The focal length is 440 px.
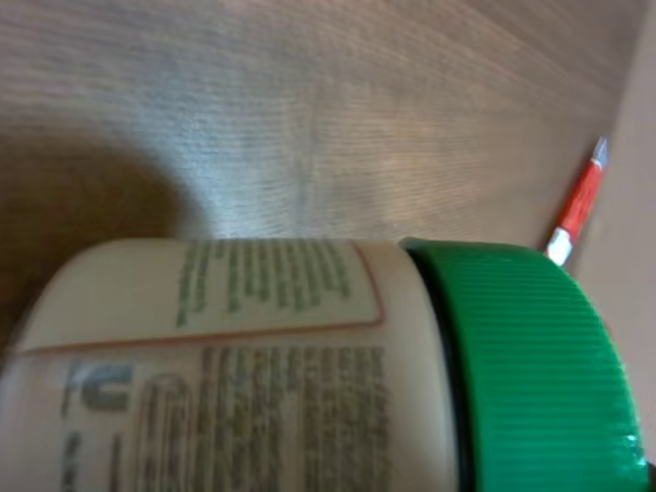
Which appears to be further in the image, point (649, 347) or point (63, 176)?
point (649, 347)

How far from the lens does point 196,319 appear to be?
0.064 meters

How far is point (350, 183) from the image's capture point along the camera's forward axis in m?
0.164

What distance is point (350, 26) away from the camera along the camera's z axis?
14.3cm

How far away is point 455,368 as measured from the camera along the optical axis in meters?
0.065

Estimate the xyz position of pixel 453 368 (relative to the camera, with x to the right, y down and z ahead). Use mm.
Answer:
(18, 18, 65)

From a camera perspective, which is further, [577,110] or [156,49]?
[577,110]

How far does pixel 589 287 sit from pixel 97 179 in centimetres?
56.4

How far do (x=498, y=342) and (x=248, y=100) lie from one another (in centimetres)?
8.9

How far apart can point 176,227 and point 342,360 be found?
0.070 metres

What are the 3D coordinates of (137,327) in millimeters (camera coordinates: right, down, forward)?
(-27, 12, 62)

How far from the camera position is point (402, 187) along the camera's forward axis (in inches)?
7.60

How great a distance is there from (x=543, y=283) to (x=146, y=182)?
0.284 feet

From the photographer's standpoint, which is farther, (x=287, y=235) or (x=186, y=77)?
(x=287, y=235)

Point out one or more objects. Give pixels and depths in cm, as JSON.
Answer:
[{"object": "green cap", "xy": [525, 369], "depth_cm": 6.4}, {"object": "cream-labelled bottle", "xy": [238, 369], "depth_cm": 5.8}]

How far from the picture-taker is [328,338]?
0.205ft

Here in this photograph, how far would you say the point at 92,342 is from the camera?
0.195 feet

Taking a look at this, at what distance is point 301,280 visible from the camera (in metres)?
0.072
